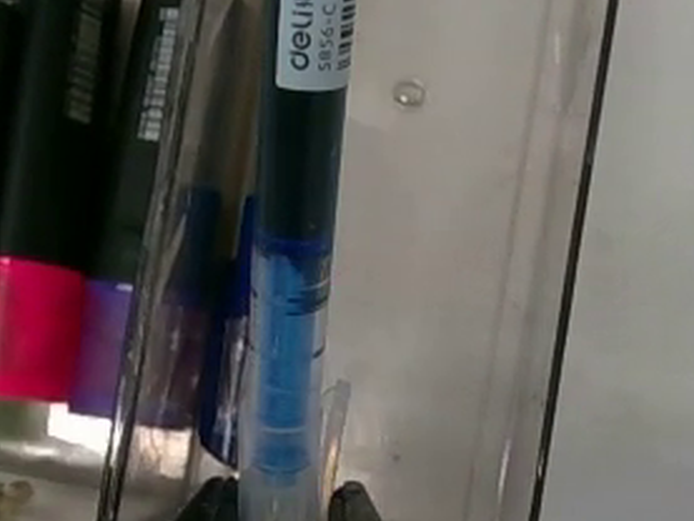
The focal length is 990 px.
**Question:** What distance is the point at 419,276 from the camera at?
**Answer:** 24.2 centimetres

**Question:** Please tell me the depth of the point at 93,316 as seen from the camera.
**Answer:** 22.9 centimetres

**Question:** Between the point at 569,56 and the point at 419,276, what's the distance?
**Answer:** 6.5 centimetres

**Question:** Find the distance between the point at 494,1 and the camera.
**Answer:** 25.0 centimetres

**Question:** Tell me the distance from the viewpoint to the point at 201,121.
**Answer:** 22.3 centimetres

